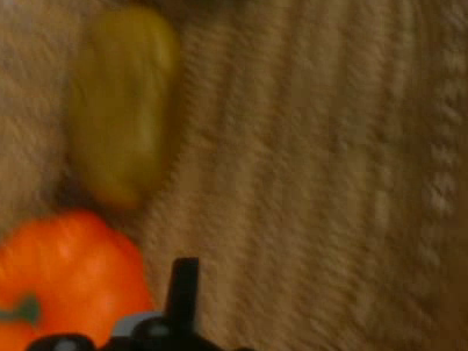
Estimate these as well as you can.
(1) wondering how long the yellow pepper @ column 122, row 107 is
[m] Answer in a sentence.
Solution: Taking its longest dimension, the yellow pepper @ column 122, row 107 measures about 0.093 meters.
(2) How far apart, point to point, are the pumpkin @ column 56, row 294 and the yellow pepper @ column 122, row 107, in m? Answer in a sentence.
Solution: Measured in 3D, the distance from the pumpkin @ column 56, row 294 to the yellow pepper @ column 122, row 107 is 0.084 meters.
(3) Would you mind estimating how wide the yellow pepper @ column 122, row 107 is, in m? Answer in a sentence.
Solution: The yellow pepper @ column 122, row 107 is approximately 0.050 meters in width.
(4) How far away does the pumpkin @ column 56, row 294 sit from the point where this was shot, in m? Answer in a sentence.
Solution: Along the camera's viewing axis, the pumpkin @ column 56, row 294 is 0.298 meters out.
